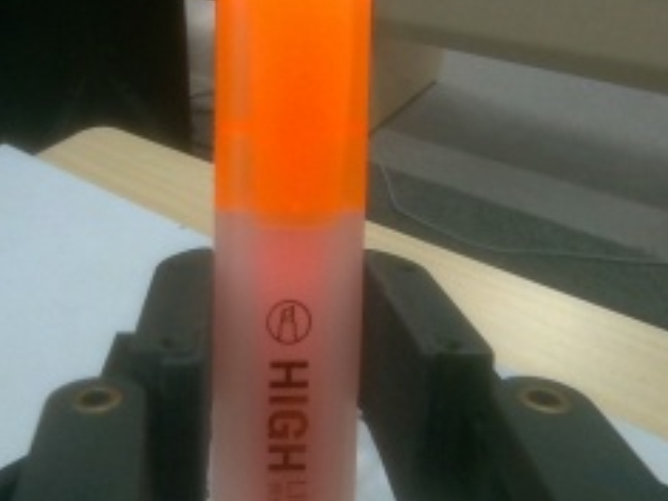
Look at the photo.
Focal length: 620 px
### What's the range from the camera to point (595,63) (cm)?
145.9 centimetres

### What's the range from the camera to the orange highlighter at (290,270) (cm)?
7.8 centimetres

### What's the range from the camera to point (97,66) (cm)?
107.1 centimetres

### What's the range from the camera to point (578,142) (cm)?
196.5 centimetres

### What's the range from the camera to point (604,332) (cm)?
37.4 centimetres

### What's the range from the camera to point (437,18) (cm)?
151.6 centimetres

